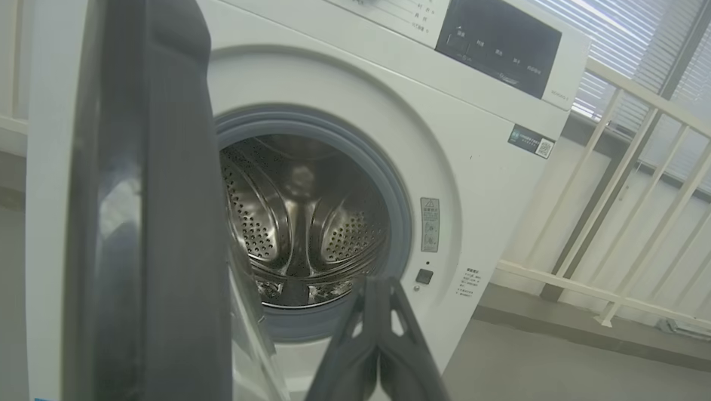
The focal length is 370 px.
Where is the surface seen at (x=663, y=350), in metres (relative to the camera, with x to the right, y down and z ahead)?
(1.310, 0.638, 1.423)

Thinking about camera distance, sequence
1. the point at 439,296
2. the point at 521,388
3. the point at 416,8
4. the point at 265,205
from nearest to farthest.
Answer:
the point at 416,8 → the point at 439,296 → the point at 265,205 → the point at 521,388

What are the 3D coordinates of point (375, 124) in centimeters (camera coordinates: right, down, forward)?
(2.3, -8.7, 44.2)

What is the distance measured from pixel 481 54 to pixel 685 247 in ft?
5.20

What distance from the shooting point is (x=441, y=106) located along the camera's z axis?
0.43 meters

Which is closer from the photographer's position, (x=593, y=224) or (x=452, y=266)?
(x=452, y=266)

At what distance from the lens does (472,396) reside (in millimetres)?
980

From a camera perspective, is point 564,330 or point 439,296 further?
point 564,330

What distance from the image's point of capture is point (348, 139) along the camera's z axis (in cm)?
44.4

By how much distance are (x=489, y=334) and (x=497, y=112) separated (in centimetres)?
113.7

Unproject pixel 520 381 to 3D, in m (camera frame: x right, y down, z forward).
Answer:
(0.516, 0.570, 1.100)

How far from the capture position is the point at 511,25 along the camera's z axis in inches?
16.02

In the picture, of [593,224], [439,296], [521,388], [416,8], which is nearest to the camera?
[416,8]

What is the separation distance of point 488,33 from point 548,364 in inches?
49.34

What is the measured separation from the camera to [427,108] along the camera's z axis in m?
0.43

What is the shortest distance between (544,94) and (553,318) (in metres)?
1.34

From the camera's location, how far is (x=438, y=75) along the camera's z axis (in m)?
0.42

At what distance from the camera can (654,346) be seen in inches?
56.10

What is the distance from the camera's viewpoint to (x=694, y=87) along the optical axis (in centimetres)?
127.9

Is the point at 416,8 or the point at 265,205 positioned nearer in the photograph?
the point at 416,8

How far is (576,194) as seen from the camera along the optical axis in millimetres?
1375

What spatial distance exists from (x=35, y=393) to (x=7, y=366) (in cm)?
28.0

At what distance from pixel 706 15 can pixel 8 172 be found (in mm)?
2394
